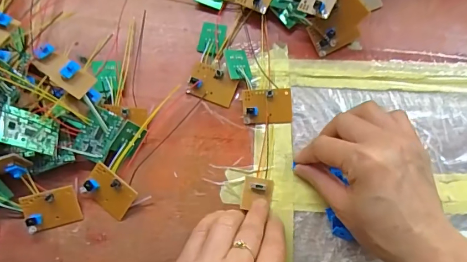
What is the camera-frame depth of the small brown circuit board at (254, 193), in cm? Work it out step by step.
Opposite edges: (253, 176), (247, 210)
True span across the line of sight ≈ 2.9 cm
Span in pixels = √((253 - 247)² + (210 - 176)²) = 35 px
Focal length ≈ 380 px
Distance = focal length · true span / span in pixels = 380 · 2.9 / 35 = 31.5 cm
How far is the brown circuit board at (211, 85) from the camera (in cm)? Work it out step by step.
Opposite edges: (190, 75), (234, 93)
True span across the line of sight ≈ 4.4 cm
Span in pixels = √((234 - 190)² + (93 - 75)²) = 48 px
Distance = focal length · true span / span in pixels = 380 · 4.4 / 48 = 34.8 cm
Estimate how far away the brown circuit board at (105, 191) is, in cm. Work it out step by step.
Opposite edges: (89, 175), (129, 207)
True span across the line of sight ≈ 4.3 cm
Span in pixels = √((129 - 89)² + (207 - 175)²) = 51 px
Distance = focal length · true span / span in pixels = 380 · 4.3 / 51 = 32.0 cm
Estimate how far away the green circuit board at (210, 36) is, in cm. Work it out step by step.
Opposite edges: (218, 24), (210, 55)
True span across the line of sight ≈ 3.1 cm
Span in pixels = √((218 - 210)² + (55 - 24)²) = 32 px
Distance = focal length · true span / span in pixels = 380 · 3.1 / 32 = 36.8 cm
